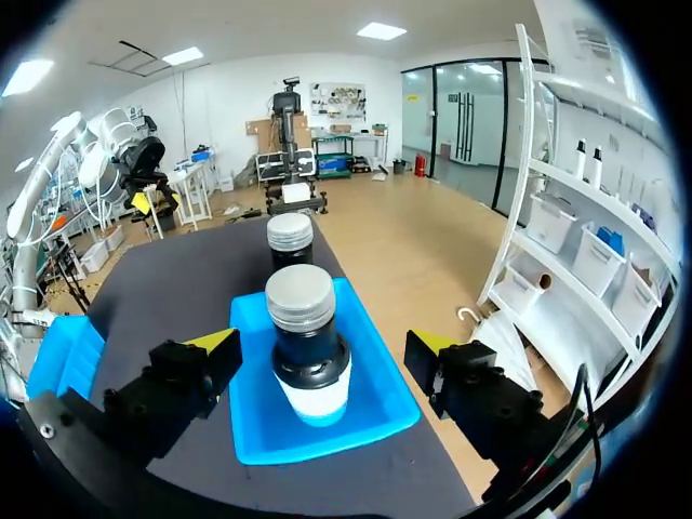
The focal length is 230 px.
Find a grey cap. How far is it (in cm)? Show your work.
Location: (301, 300)
Endpoints: (267, 304), (333, 293)
Size in pixels = √((333 − 267)² + (304 − 293)²) = 67 px
Actual size ≈ 3.7 cm
Distance = focal length × actual size / size in pixels = 230 × 3.7 / 67 = 12.7 cm
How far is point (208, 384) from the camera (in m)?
0.07
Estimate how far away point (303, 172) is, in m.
3.40
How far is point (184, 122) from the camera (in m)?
2.95
